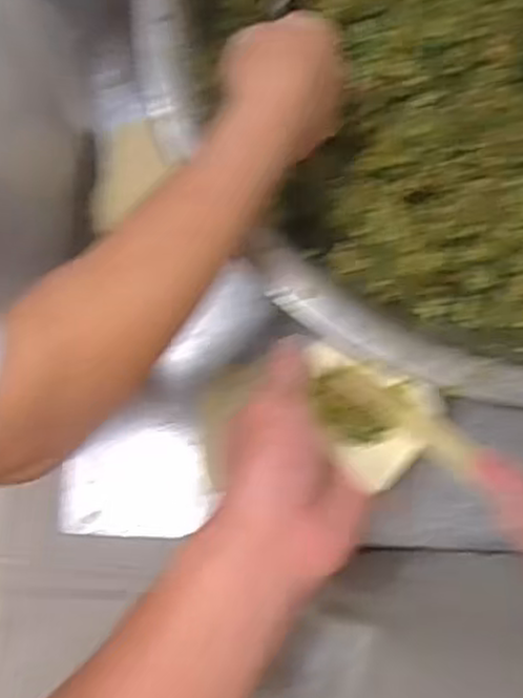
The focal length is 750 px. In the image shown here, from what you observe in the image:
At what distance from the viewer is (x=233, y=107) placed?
1.335 feet

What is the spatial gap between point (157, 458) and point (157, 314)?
0.322 meters

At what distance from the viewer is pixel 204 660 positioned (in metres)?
0.378

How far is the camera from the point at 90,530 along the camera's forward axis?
0.664 m

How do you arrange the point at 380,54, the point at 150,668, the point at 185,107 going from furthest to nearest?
the point at 380,54 > the point at 185,107 > the point at 150,668

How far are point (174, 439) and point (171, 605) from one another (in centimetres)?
30.4

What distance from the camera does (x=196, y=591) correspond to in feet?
1.281

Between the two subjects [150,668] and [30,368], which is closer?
[30,368]

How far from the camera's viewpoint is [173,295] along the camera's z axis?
0.392m

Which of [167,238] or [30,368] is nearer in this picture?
[30,368]

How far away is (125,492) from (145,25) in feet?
1.288

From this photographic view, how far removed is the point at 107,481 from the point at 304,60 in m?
0.415

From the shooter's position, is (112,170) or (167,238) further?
(112,170)

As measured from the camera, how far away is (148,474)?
682 mm

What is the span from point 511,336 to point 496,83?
0.201 meters

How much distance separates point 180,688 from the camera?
373 mm

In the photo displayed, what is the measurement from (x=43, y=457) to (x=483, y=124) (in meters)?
0.423

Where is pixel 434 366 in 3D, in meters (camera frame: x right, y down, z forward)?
(0.110, 0.010, 0.486)

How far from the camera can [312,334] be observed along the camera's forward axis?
1.625ft

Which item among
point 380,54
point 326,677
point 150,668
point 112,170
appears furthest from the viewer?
point 112,170

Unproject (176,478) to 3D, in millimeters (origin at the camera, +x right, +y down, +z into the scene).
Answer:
(-76, 114, 687)

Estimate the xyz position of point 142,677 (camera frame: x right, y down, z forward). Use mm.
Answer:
(-57, 156, 375)

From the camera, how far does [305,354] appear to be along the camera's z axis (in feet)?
1.622
